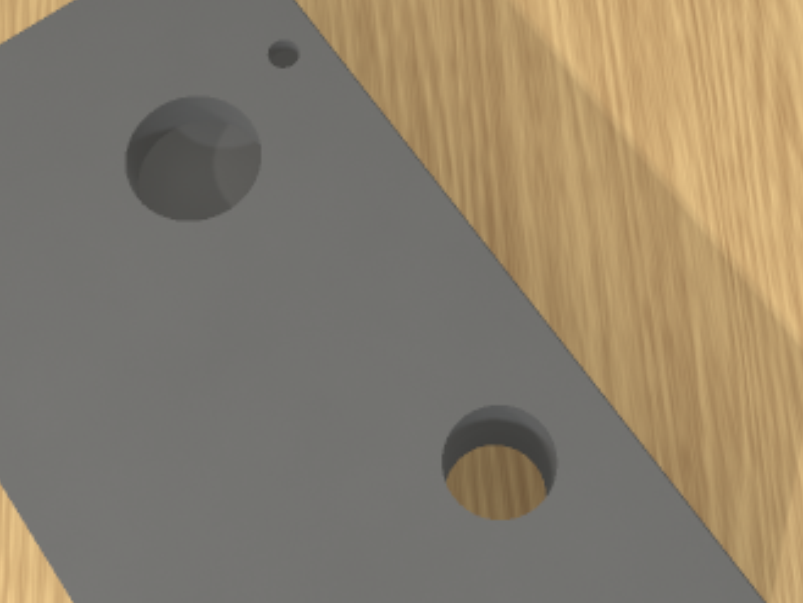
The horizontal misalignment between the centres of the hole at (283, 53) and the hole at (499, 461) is 105 mm.
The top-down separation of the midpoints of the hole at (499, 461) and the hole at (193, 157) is 95 mm.
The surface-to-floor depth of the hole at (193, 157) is 13 mm.
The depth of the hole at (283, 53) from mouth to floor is 5 mm.
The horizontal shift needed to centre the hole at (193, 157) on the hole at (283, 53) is 32 mm.
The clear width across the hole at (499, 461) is 24 mm.
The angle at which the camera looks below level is 73°.
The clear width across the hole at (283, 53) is 7 mm.
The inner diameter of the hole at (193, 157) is 30 mm.
